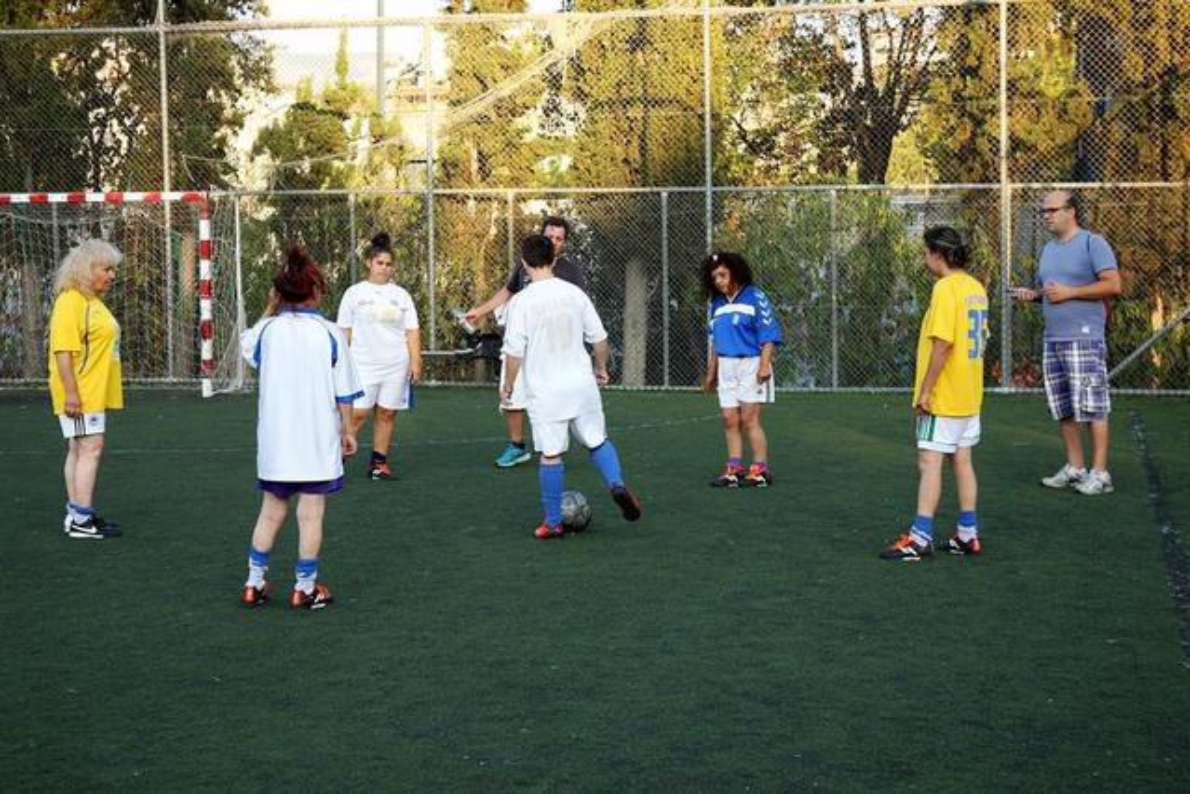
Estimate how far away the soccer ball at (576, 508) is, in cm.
965.6
